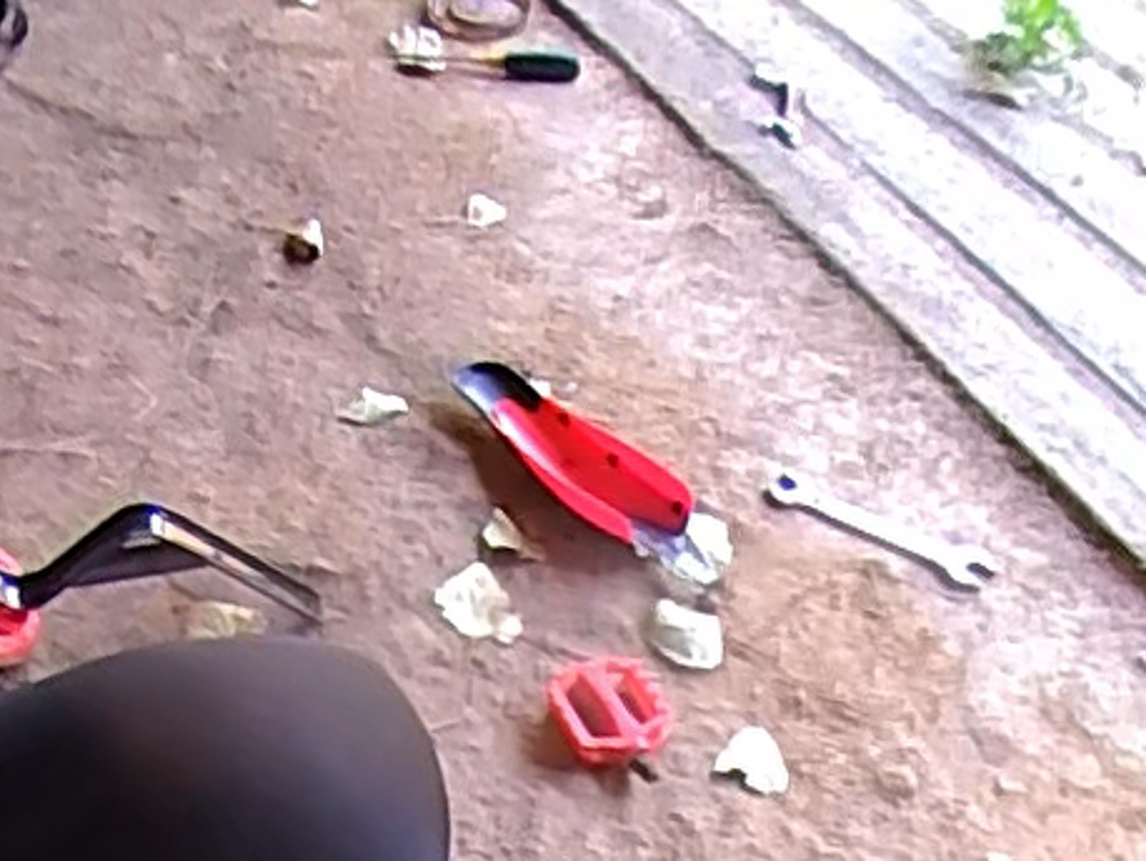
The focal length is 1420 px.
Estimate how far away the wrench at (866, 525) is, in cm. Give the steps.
Edges: (765, 483), (992, 577)
Physical size across the view ≈ 19.8 cm
Size in the image = sqrt((992 - 765)^2 + (577 - 483)^2) = 246 px
Depth = focal length * physical size / size in the image = 1420 * 19.8 / 246 = 114.3 cm
